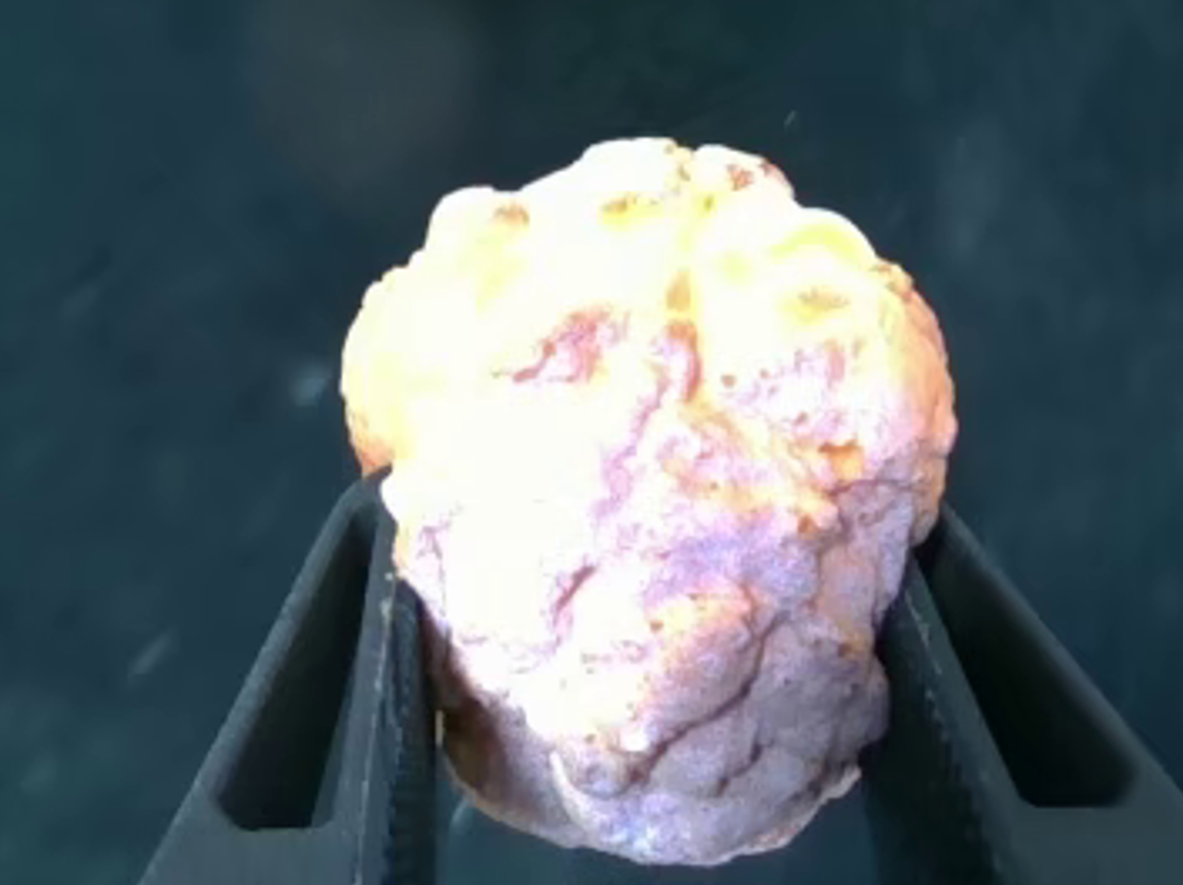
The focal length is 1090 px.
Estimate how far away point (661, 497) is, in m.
0.088
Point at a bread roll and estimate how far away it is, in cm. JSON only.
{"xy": [651, 497], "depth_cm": 8.9}
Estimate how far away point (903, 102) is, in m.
0.202
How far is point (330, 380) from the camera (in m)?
0.183
